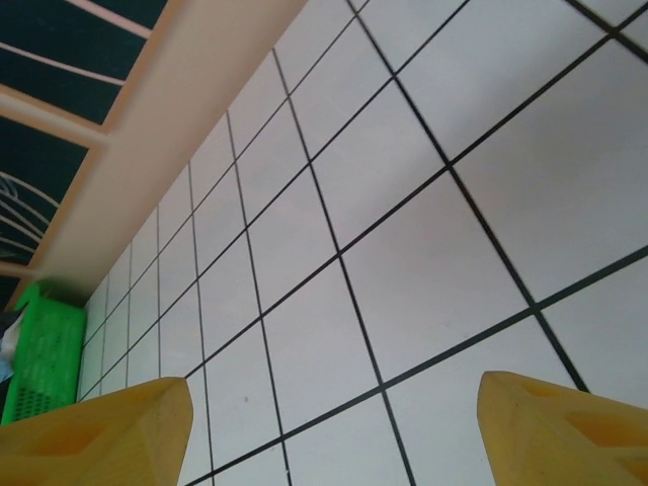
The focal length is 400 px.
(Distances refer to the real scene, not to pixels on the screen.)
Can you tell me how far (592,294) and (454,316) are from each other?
0.219 ft

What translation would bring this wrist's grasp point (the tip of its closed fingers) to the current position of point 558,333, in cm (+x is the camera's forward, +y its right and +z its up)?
(8.6, 10.4, -0.5)

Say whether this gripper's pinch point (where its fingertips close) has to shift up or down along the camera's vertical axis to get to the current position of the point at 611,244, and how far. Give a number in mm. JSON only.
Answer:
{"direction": "up", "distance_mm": 36}

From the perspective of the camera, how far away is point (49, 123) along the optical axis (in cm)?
49.3

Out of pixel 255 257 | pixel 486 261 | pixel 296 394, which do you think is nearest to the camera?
pixel 486 261

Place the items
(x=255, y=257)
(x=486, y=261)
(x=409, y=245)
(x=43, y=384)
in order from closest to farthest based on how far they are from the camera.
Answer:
(x=486, y=261) < (x=409, y=245) < (x=255, y=257) < (x=43, y=384)

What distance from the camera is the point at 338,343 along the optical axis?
0.27m

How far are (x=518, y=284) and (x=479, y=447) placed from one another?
8.1 centimetres

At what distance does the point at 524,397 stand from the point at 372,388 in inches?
7.11

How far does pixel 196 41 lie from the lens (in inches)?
17.74

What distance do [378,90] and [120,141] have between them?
38.5 cm

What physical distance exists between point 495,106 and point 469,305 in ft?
0.38

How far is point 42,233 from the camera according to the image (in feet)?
2.08

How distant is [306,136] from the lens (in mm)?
365

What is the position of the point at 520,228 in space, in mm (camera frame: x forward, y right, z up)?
(203, 101, 10)

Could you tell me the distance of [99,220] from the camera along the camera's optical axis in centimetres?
63.4

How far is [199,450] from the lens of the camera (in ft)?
1.19

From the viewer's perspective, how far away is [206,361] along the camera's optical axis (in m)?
0.39

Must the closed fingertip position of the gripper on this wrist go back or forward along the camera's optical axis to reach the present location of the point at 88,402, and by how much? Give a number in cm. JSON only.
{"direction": "back", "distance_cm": 1.8}

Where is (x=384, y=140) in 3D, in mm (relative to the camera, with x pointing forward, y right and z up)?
(291, 44, 78)

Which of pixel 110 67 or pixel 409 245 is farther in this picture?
pixel 110 67

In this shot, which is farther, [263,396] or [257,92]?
[257,92]

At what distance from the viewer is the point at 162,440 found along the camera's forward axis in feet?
0.26

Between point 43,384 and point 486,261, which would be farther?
point 43,384

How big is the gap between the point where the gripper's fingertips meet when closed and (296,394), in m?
0.21

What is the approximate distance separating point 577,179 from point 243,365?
0.28 m

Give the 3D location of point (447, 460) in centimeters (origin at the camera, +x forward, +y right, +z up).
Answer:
(20.0, 6.2, -10.7)
